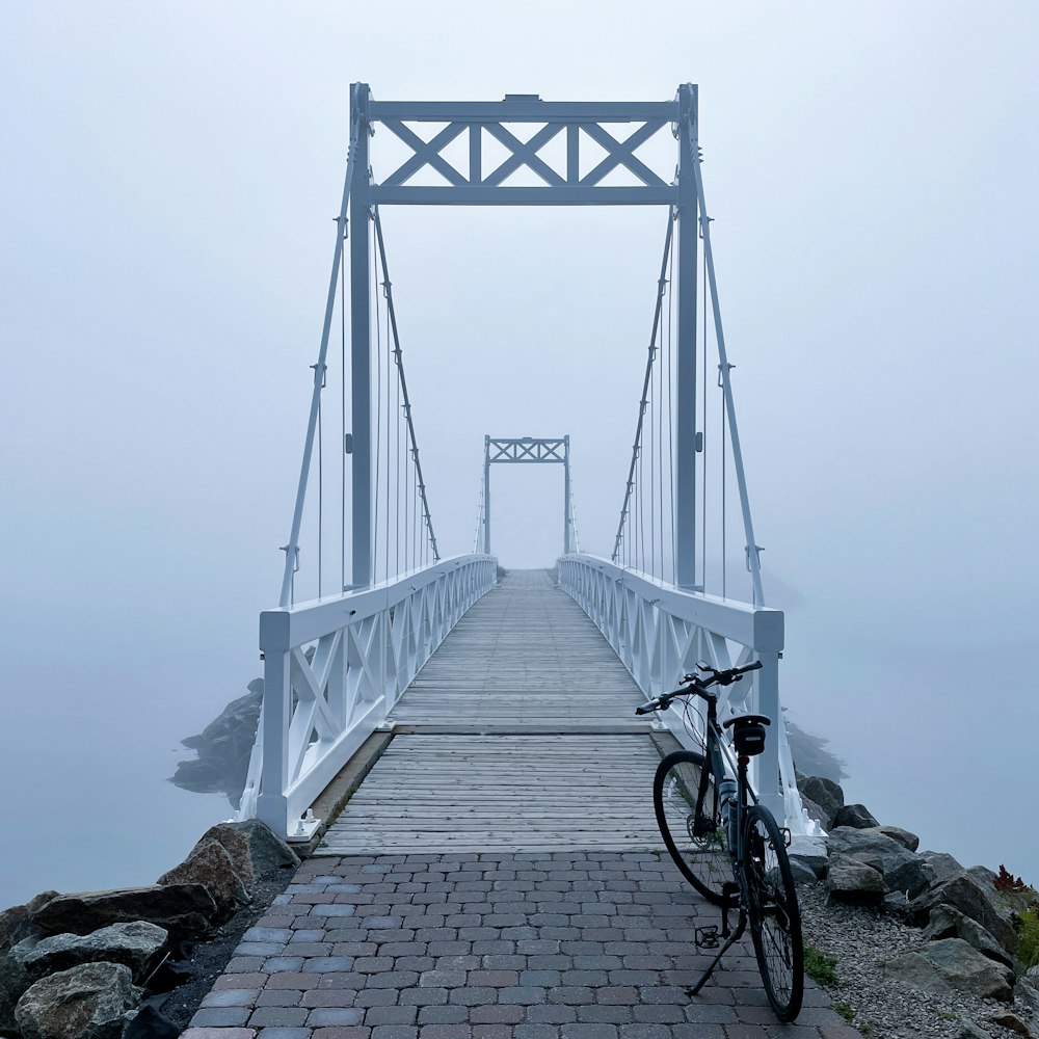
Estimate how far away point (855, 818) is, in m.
6.535
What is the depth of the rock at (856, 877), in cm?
373.0
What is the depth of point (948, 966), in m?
3.080
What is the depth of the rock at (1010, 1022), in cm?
282.6
